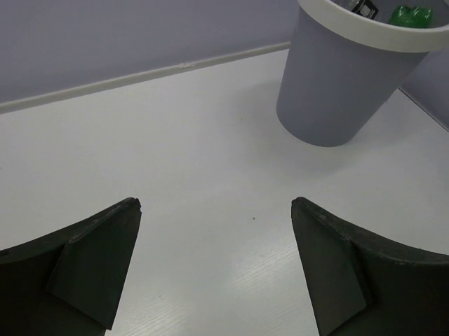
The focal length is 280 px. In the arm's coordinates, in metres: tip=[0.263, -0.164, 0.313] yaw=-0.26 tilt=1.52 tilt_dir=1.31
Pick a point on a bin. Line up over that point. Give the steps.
Bin: at (337, 90)
Going straight down, the gripper lands at: (203, 305)
Error right in the picture ~ 0.204 m
Error up in the picture ~ 0.299 m
Picture right, in the arm's axes = (cos(yaw), sin(yaw)) = (cos(-0.26), sin(-0.26)) = (0.966, -0.257)
Picture up, in the arm's axes = (-sin(yaw), cos(yaw)) = (0.257, 0.966)
Move = error right * picture right + error up * picture up = 0.204 * (0.966, -0.257) + 0.299 * (0.257, 0.966) = (0.274, 0.236) m
Goal = tip + move = (0.263, -0.164) + (0.274, 0.236) = (0.537, 0.072) m
Length of the move = sqrt(0.274**2 + 0.236**2) = 0.362 m
Lined up already (within 0.02 m)? 0.362 >= 0.02, so no
